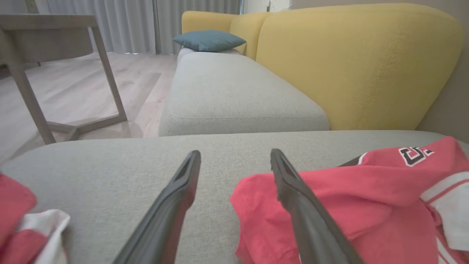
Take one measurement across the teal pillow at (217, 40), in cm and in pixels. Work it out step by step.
Actual span ≈ 63.6 cm
Opposite edges: (173, 40), (245, 40)
Apparent span = 245 - 173 = 72 px
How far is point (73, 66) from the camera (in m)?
2.089
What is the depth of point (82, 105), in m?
1.244
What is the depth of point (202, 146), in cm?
32.5
